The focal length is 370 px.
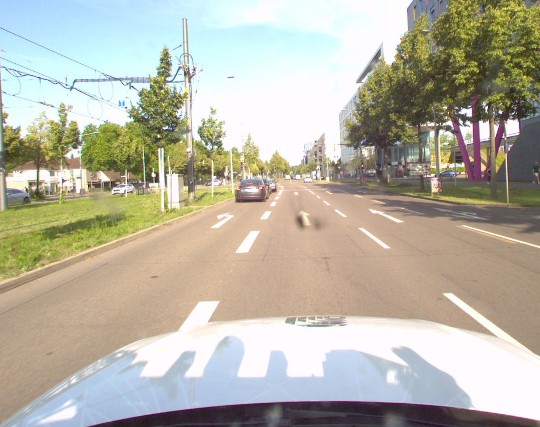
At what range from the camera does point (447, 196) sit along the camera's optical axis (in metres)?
22.9

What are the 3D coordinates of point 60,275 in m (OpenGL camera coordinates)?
(-3.38, -0.97, -6.69)

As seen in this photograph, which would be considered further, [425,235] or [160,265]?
[425,235]

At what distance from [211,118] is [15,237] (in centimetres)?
1596

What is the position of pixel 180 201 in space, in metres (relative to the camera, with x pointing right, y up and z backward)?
(-4.19, 0.62, -18.77)

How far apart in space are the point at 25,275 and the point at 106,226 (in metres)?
6.55

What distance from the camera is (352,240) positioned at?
882 centimetres

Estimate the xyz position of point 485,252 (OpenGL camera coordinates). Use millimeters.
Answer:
(4154, -740, -6803)

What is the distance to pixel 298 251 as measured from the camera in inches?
306

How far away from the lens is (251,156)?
4760 cm

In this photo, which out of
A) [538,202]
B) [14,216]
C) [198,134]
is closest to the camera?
[538,202]

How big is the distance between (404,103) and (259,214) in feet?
52.4

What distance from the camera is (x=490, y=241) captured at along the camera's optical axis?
7.95 meters

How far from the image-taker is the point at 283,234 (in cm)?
1041

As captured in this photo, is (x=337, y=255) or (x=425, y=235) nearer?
(x=337, y=255)

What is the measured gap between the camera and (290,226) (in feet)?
39.4

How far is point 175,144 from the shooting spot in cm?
1638

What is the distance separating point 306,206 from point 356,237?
35.8 ft

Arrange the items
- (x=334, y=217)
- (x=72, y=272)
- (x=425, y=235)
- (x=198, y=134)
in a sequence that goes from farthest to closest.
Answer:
(x=198, y=134) → (x=334, y=217) → (x=425, y=235) → (x=72, y=272)

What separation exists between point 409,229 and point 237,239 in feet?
15.7

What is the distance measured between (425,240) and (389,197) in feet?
59.0

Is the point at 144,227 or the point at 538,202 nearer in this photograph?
the point at 144,227

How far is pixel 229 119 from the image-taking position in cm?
3217
